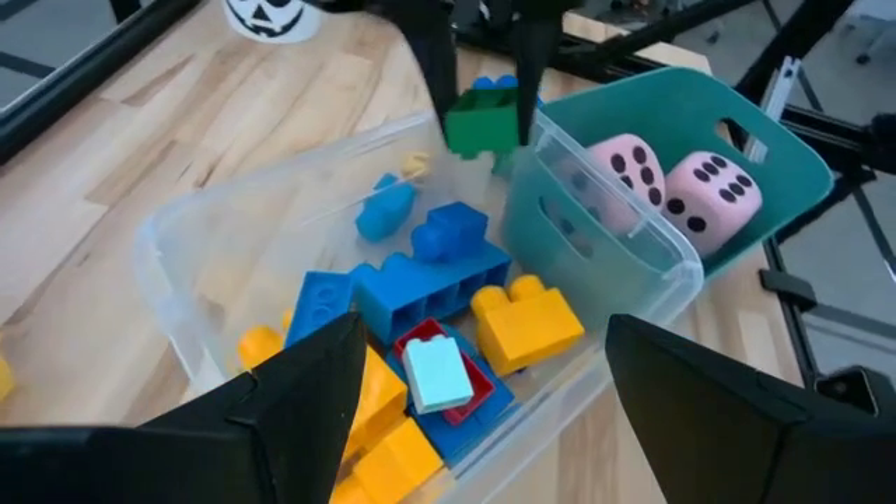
The physical width of the yellow brick comes out to 70 mm.
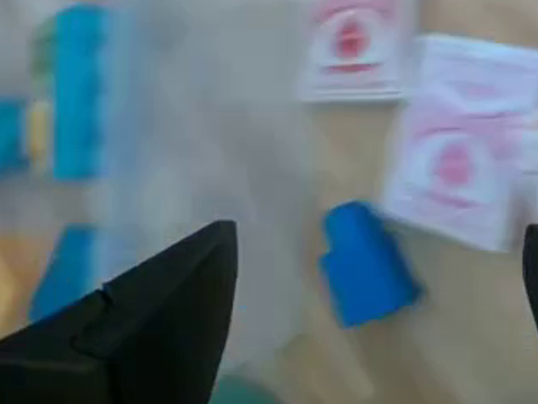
The physical width of the small blue brick comes out to 41 mm.
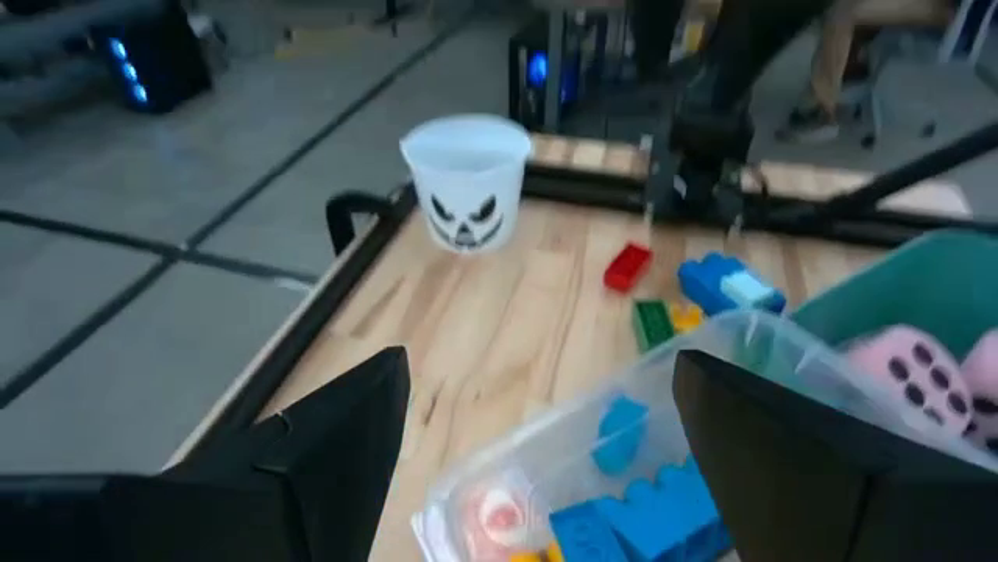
The physical width of the white cup comes out to 125 mm.
